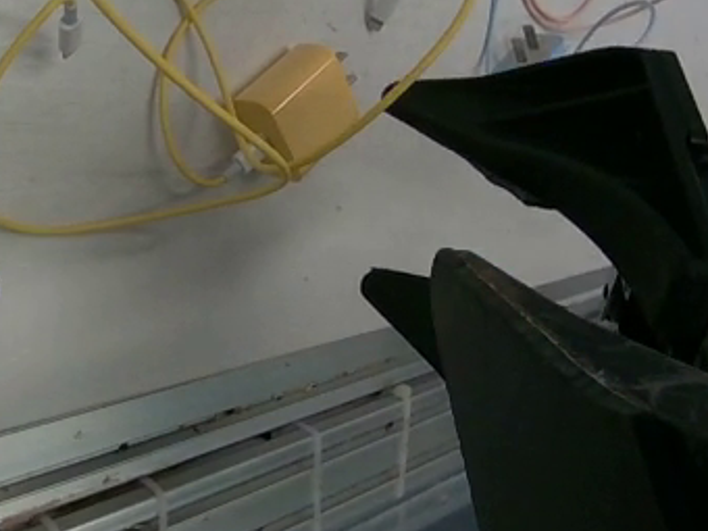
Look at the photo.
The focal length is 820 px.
> Would you say the yellow plug at (296, 105) is left or right of the gripper? Answer in a sentence.
Relative to the gripper, the yellow plug at (296, 105) is on the right.
> So how far away from us is the yellow plug at (296, 105) in this picture? Measure in meters. Answer in a sentence.
Along the camera's viewing axis, the yellow plug at (296, 105) is 0.335m out.
